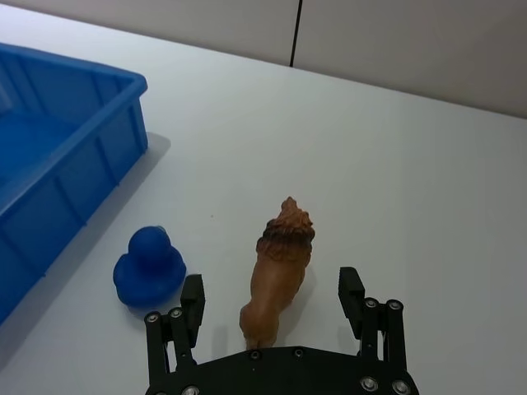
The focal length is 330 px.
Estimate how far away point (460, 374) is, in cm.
20.9
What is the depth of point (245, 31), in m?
0.454
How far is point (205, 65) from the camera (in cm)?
44.4
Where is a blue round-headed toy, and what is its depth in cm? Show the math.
Position in the image: (149, 273)
Endpoints: (116, 289), (176, 250)
Apparent size = sqrt((176 - 116)^2 + (289 - 250)^2) = 72 px
Physical size ≈ 4.4 cm
Depth = focal length * physical size / apparent size = 330 * 4.4 / 72 = 20.2 cm
